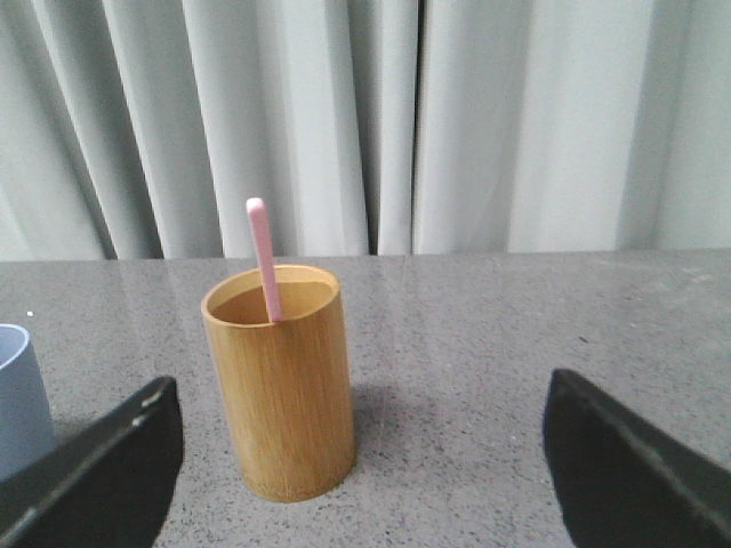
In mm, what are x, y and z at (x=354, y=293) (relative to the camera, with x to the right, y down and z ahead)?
(-8, 36, 607)

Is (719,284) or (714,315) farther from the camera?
(719,284)

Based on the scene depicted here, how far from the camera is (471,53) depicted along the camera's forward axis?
0.599m

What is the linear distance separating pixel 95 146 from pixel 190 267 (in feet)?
0.596

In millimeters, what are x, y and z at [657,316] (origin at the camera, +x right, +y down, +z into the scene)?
(273, 52, 524)

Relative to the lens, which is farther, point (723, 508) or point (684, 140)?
point (684, 140)

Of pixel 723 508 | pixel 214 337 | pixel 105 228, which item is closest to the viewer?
pixel 723 508

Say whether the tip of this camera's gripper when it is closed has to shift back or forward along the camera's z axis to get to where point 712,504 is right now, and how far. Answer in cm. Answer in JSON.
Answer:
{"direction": "back", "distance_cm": 4.8}

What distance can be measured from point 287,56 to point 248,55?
0.165 ft

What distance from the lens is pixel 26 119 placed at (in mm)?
666

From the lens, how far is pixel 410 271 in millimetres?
646

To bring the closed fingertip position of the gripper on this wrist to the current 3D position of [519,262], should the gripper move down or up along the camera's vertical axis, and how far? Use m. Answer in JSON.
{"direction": "up", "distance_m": 0.030}

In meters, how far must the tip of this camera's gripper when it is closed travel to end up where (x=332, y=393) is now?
0.229

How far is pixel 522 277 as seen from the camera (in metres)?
0.612

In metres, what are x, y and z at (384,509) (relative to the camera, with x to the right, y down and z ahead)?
(0.014, 0.153, 0.346)

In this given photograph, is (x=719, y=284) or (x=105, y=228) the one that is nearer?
(x=719, y=284)

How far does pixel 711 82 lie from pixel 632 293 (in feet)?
0.807

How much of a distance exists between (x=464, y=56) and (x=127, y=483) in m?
0.586

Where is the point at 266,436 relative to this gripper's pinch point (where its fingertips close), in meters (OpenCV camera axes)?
(-0.059, 0.072, 0.217)

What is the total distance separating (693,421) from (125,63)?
64.2 cm

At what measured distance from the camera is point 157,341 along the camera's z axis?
546 millimetres

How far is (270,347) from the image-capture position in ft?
0.999

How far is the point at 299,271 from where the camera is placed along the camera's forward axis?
36.5 centimetres

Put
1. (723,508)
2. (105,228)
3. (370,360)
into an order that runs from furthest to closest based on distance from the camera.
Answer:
(105,228)
(370,360)
(723,508)

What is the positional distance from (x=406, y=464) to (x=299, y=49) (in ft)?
1.456

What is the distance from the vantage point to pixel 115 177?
0.708m

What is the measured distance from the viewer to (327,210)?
2.242 ft
